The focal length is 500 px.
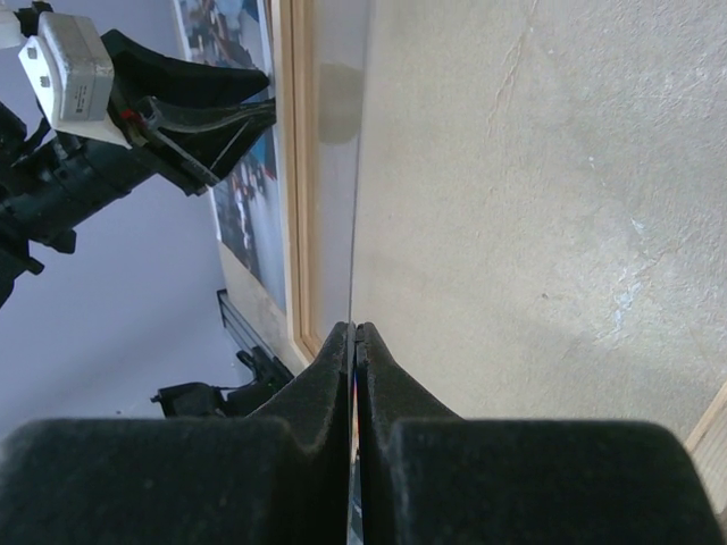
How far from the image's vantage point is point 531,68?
0.185m

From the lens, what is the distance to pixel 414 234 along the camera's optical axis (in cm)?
28.1

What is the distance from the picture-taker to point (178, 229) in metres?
0.785

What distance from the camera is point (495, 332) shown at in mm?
241

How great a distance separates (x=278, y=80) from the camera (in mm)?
356

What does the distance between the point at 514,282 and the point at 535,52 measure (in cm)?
9.4

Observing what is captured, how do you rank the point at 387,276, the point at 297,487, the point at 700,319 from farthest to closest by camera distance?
the point at 387,276 → the point at 700,319 → the point at 297,487

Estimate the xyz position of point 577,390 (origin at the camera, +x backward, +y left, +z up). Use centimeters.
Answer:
(-20.4, -8.9, -4.9)

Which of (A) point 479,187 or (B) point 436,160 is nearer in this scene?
(A) point 479,187

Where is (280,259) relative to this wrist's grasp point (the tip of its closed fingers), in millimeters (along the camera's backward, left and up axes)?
(-348, 82, 31)

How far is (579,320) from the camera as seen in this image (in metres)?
0.194

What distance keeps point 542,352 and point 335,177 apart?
0.192 metres

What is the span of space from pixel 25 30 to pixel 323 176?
0.627ft

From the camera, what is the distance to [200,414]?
0.545 meters

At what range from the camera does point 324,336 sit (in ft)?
1.475

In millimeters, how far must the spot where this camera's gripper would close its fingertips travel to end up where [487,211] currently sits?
105

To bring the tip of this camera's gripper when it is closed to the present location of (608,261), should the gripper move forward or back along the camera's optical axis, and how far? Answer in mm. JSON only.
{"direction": "forward", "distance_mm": 27}

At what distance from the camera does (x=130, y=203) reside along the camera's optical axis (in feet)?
2.422

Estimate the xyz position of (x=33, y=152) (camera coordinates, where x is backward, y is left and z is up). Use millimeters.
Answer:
(-324, 219, 79)

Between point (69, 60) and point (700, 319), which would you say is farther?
point (69, 60)

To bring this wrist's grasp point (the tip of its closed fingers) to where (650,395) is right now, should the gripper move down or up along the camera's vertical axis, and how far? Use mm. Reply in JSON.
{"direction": "down", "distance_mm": 26}

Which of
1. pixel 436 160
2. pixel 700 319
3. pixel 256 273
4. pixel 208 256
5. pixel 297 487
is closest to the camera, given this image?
pixel 297 487

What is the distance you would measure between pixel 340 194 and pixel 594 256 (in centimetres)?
20.2

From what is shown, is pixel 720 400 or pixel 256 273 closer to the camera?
pixel 720 400

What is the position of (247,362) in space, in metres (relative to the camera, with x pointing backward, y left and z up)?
(-0.692, 0.164, -0.127)

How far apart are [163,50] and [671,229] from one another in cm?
72.1

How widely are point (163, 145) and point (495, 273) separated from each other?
23.4cm
